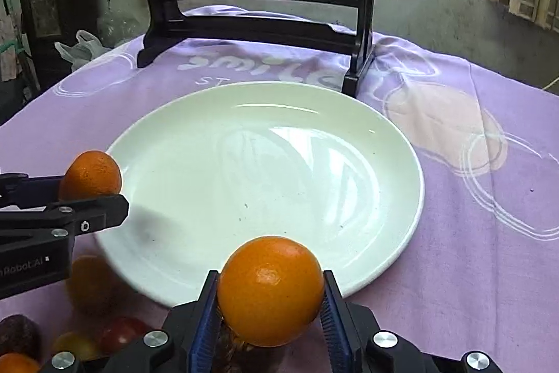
Question: Suppose an object were set at the exact midpoint of the mandarin at [271, 284] and the smaller orange at [94, 175]. Would it show up right of the mandarin at [271, 284] in the image?
Answer: No

Question: Which vertical edge of the frame is not the closest one to the smaller orange at [94, 175], left or right?
Answer: Right

